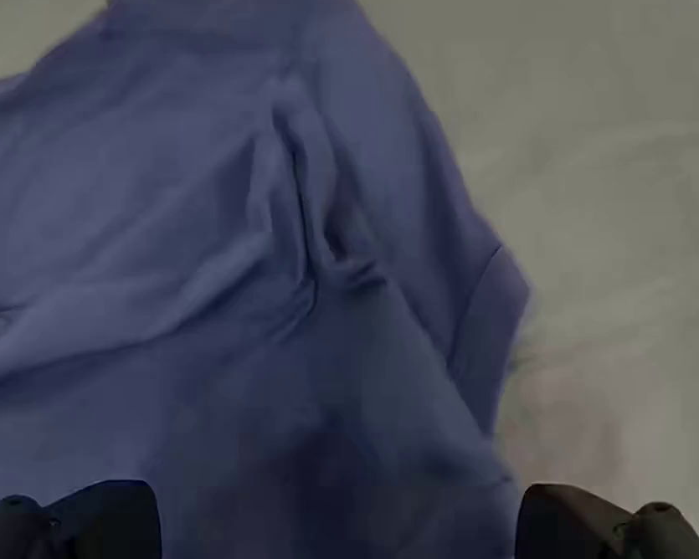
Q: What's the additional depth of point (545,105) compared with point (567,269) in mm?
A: By about 46 mm.
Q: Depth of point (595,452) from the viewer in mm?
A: The depth is 129 mm.
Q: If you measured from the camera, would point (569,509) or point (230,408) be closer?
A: Point (569,509), by the look of it.
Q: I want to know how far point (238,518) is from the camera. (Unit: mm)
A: The depth is 158 mm.
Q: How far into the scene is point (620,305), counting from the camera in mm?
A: 154 mm from the camera.
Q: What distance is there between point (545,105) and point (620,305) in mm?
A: About 109 mm, straight-line.
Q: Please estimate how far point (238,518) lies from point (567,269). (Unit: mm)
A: Around 152 mm.
